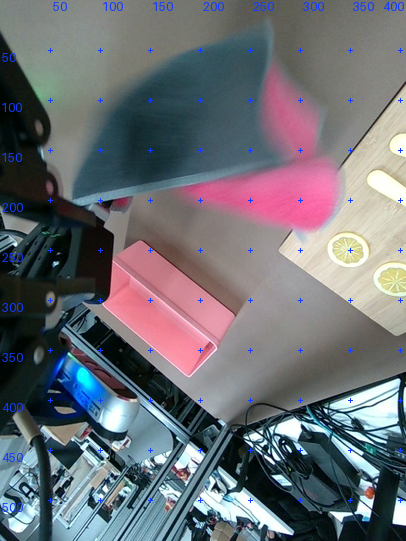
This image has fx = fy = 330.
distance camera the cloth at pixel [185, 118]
It's about 9.6 inches away.
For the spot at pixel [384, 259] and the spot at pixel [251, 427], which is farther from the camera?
The spot at pixel [251, 427], by depth.
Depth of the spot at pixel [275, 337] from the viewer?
Its depth is about 29.6 inches.
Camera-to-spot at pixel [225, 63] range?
The spot at pixel [225, 63] sits about 9.6 inches away.
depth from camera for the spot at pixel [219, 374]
The spot at pixel [219, 374] sits about 40.6 inches away.
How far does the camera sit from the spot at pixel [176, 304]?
About 29.9 inches from the camera.
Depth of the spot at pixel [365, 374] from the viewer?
I'd estimate 25.9 inches.
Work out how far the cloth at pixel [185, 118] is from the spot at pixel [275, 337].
It's about 23.7 inches.
